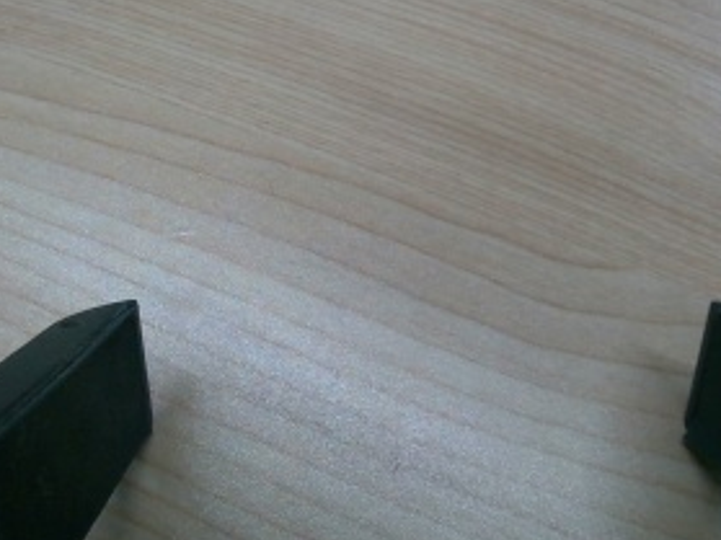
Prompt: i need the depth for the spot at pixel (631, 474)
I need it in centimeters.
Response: It's 9.1 cm away.

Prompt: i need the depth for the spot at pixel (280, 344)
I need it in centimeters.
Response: It's 10.3 cm away.

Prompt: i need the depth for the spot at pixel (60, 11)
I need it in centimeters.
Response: It's 14.7 cm away.

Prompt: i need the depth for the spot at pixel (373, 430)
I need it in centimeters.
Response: It's 9.6 cm away.

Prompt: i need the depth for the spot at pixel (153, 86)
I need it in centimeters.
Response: It's 13.4 cm away.

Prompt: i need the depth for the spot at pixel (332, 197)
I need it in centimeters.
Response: It's 11.8 cm away.

